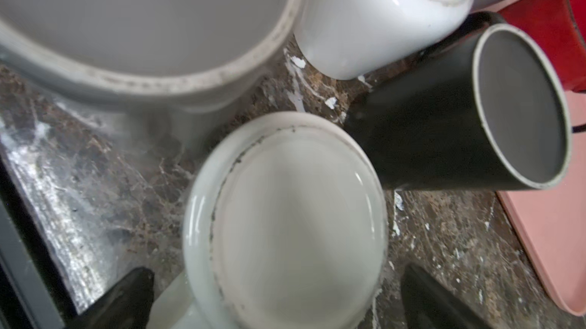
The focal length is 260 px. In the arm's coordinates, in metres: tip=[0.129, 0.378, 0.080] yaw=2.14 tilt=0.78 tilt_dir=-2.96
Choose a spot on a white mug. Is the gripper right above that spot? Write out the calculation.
White mug: at (286, 236)
Spot straight below the gripper: (277, 279)
Offset right in the image ≈ -0.002 m
Offset up in the image ≈ 0.015 m
Image right, in the arm's axes = (cos(yaw), sin(yaw)) = (cos(2.14), sin(2.14)) = (-0.539, 0.842)
Image up, in the arm's axes = (-sin(yaw), cos(yaw)) = (-0.842, -0.539)
Move = offset right * image right + offset up * image up = -0.002 * (-0.539, 0.842) + 0.015 * (-0.842, -0.539) = (-0.012, -0.010) m
Target = tip + move = (0.129, 0.378) + (-0.012, -0.010) = (0.117, 0.368) m
Distance to move = sqrt((-0.012)^2 + (-0.010)^2) = 0.016 m
Lined up (within 0.02 m)? 0.016 < 0.02, so yes
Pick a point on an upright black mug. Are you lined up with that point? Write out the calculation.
Upright black mug: at (464, 105)
Spot straight below the gripper: (277, 279)
Offset right in the image ≈ 0.081 m
Offset up in the image ≈ 0.067 m
Image right, in the arm's axes = (cos(yaw), sin(yaw)) = (cos(2.14), sin(2.14)) = (-0.539, 0.842)
Image up, in the arm's axes = (-sin(yaw), cos(yaw)) = (-0.842, -0.539)
Move = offset right * image right + offset up * image up = 0.081 * (-0.539, 0.842) + 0.067 * (-0.842, -0.539) = (-0.100, 0.032) m
Target = tip + move = (0.129, 0.378) + (-0.100, 0.032) = (0.029, 0.410) m
Distance to move = sqrt((-0.100)^2 + 0.032^2) = 0.105 m
Lined up (within 0.02 m)? 0.105 >= 0.02, so no
